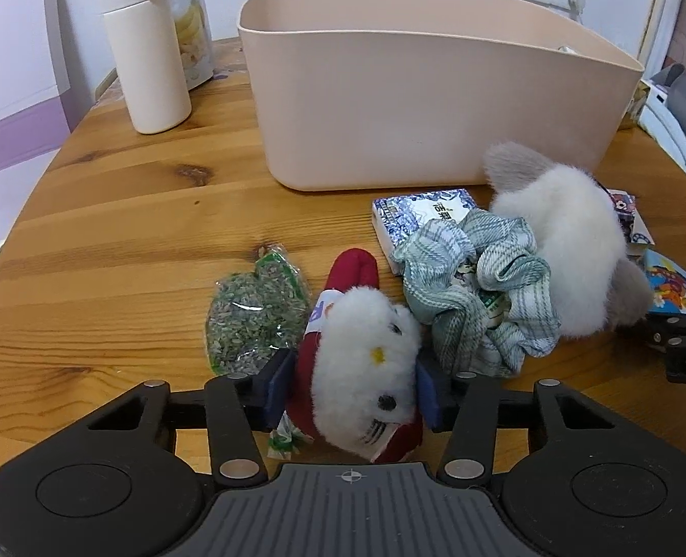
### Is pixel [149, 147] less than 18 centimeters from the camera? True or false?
False

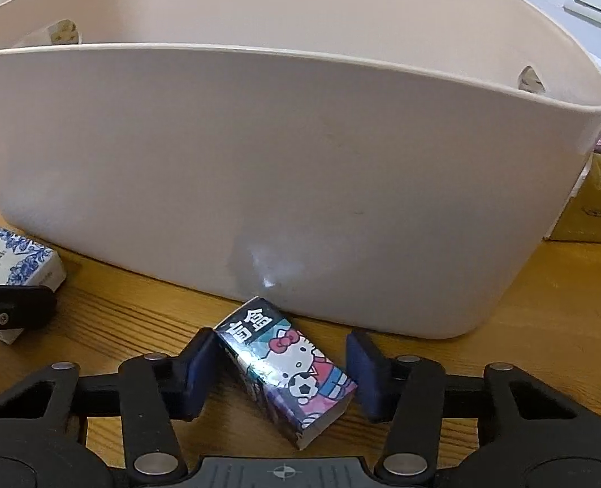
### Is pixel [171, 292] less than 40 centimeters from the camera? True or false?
True

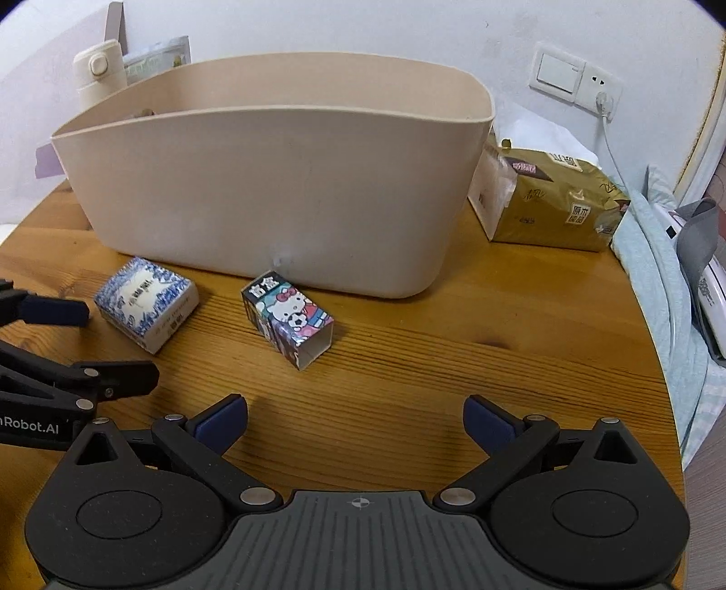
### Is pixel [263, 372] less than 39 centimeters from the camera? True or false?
True

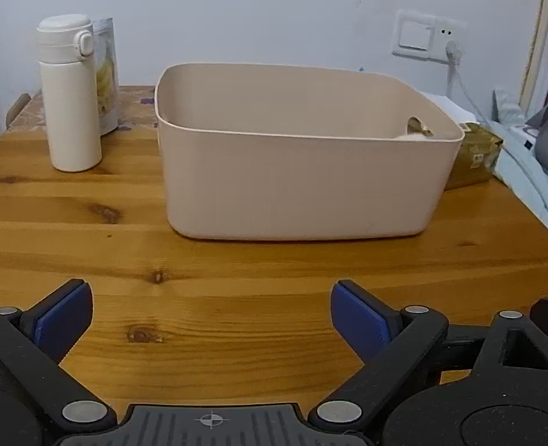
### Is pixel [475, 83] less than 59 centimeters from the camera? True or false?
False

